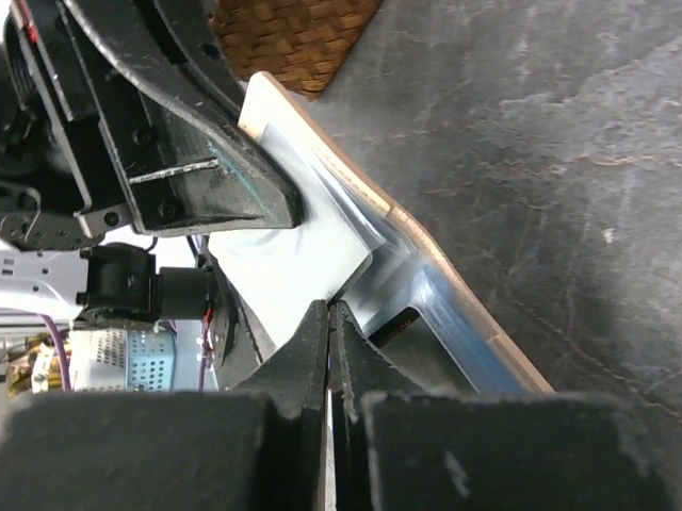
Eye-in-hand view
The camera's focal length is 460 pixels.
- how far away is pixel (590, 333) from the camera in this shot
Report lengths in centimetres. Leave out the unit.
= 12.6
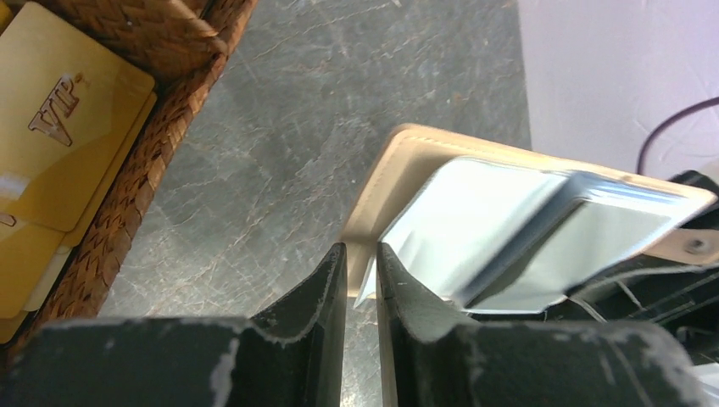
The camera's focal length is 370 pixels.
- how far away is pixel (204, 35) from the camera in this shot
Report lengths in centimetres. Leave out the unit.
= 14.6
